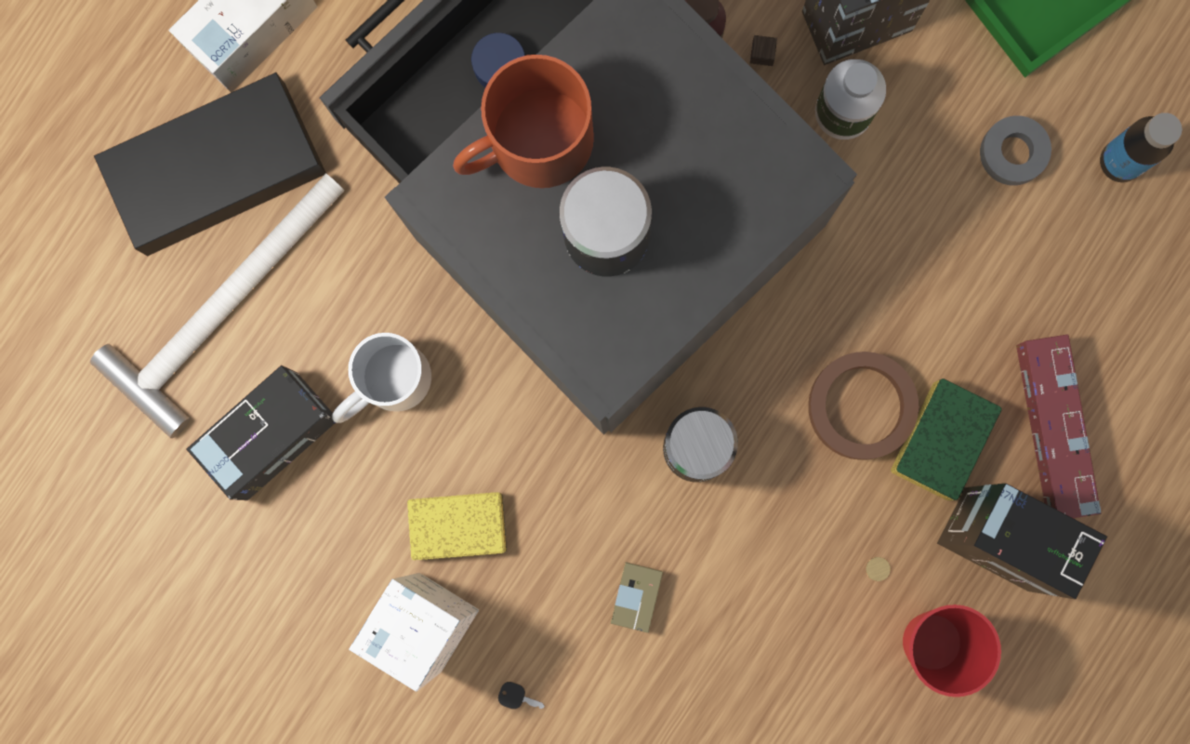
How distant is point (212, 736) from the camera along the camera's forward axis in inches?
64.04

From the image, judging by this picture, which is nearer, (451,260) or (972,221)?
(451,260)

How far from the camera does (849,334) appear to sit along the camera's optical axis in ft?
5.414

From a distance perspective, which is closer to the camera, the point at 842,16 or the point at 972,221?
the point at 842,16

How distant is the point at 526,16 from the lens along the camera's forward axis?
1565 mm

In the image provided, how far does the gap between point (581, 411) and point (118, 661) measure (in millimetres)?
515

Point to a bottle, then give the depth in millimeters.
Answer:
(850, 99), 1566 millimeters

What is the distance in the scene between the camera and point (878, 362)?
1.623m

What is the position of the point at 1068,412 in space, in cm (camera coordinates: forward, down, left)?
(159.8, 3.9, -45.3)

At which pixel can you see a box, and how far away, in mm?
(637, 597), 1604 mm

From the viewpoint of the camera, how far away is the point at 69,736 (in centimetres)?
162.9

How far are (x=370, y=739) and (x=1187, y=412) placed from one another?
2.819 ft

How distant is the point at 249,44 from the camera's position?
5.334 feet

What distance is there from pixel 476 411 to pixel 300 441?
175mm

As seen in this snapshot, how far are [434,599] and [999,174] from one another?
2.257 ft

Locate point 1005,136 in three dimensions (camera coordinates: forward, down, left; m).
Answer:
(1.646, -0.232, -0.404)

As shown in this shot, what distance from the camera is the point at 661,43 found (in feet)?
4.790

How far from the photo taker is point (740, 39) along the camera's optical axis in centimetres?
167.9
